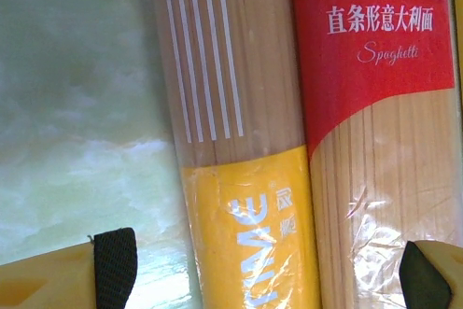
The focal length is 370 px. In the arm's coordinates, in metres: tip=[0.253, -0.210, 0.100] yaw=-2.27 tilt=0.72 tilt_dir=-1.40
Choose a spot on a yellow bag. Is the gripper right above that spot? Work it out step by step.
Yellow bag: pixel (245, 176)
Where the gripper would land: (186, 191)
Gap right in the image: about 0.020 m
Gap up in the image: about 0.007 m
Image right, in the arm's axes = (cos(yaw), sin(yaw)) = (cos(-2.27), sin(-2.27)) = (-0.644, -0.765)
Image up, in the arm's axes = (-sin(yaw), cos(yaw)) = (0.765, -0.644)
Move = gap right * image right + gap up * image up = 0.020 * (-0.644, -0.765) + 0.007 * (0.765, -0.644) = (-0.008, -0.020) m
Target = tip + move = (0.253, -0.210) + (-0.008, -0.020) = (0.245, -0.230) m
Length of the move = sqrt((-0.008)^2 + (-0.020)^2) = 0.022 m
Lined up (within 0.02 m)? 0.022 >= 0.02, so no
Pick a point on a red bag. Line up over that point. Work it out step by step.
Red bag: pixel (385, 130)
Where the gripper would land: (186, 191)
Gap right in the image: about 0.083 m
Gap up in the image: about 0.027 m
Image right, in the arm's axes = (cos(yaw), sin(yaw)) = (cos(-2.27), sin(-2.27)) = (-0.644, -0.765)
Image up, in the arm's axes = (-sin(yaw), cos(yaw)) = (0.765, -0.644)
Move = gap right * image right + gap up * image up = 0.083 * (-0.644, -0.765) + 0.027 * (0.765, -0.644) = (-0.033, -0.081) m
Target = tip + move = (0.253, -0.210) + (-0.033, -0.081) = (0.220, -0.291) m
Length of the move = sqrt((-0.033)^2 + (-0.081)^2) = 0.087 m
Lined up before moving (within 0.02 m)? 0.087 >= 0.02, so no
